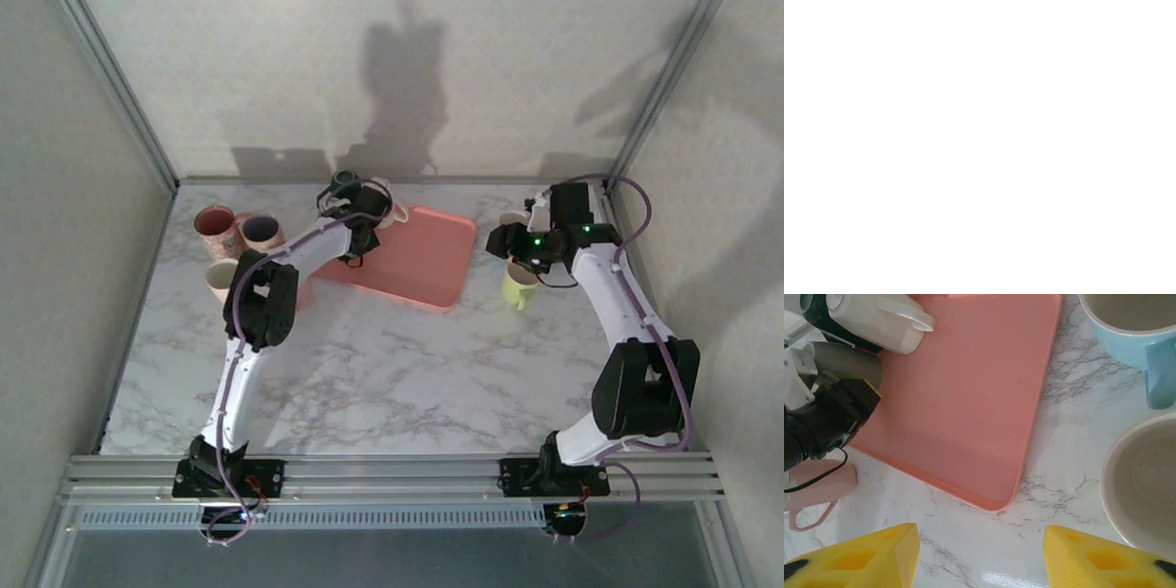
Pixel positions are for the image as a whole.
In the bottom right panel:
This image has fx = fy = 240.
**Question:** Which way is the pink mug at column 820, row 484 from the fingertips, left or right, and how far?
A. right: 26.5 centimetres
B. left: 26.5 centimetres
**Answer:** B. left: 26.5 centimetres

**Question:** Which way is the cream mug at column 1145, row 484 from the fingertips, left or right, and how far?
A. left: 14.2 centimetres
B. right: 14.2 centimetres
**Answer:** B. right: 14.2 centimetres

**Question:** Which way is the white mug at column 882, row 315 from the fingertips, left or right, and how far?
A. right: 12.8 centimetres
B. left: 12.8 centimetres
**Answer:** B. left: 12.8 centimetres

**Question:** Along the approach axis only, how far from the fingertips to the cream mug at column 1145, row 484?
A. 10.5 centimetres
B. 7.2 centimetres
**Answer:** A. 10.5 centimetres

